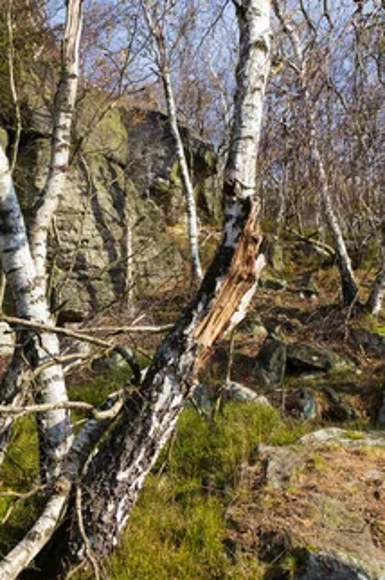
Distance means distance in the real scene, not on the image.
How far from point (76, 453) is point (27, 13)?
34.3 ft

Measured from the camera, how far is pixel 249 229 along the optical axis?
442 cm

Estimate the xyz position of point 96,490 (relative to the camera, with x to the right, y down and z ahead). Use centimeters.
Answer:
(-61, 128, 461)

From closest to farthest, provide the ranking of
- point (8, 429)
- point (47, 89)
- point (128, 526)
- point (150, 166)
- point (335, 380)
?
1. point (128, 526)
2. point (8, 429)
3. point (335, 380)
4. point (47, 89)
5. point (150, 166)

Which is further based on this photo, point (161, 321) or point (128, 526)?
point (161, 321)

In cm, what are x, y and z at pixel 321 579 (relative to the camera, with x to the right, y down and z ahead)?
(90, 202, 498)

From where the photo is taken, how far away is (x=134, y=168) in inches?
625

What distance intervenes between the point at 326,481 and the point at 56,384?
240cm

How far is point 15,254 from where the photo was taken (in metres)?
5.03

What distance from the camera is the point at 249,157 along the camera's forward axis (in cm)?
440

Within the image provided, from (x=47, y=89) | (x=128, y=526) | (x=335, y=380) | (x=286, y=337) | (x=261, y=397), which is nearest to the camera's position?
(x=128, y=526)

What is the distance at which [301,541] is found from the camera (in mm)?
5180

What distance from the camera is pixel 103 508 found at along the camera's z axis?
459 cm

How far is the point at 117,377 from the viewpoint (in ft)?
27.6

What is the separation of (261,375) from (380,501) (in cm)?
381

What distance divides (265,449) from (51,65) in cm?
989

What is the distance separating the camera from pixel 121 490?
4.59 meters

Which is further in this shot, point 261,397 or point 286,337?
point 286,337

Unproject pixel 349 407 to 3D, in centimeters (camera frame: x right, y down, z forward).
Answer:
(186, 139, 837)

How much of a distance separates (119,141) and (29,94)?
248 centimetres

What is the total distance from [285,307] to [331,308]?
3.24 ft

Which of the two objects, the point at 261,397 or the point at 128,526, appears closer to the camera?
the point at 128,526

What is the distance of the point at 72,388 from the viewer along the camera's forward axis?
850 cm
